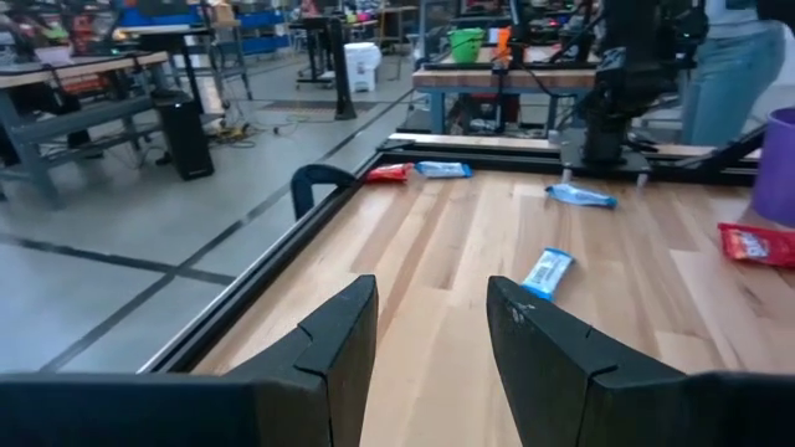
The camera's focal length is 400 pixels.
Input: How far are you from the blue-and-white bar at (547, 272)? Measure from the fingertips. Tell me briefly.
Output: Close to 33.0 cm.
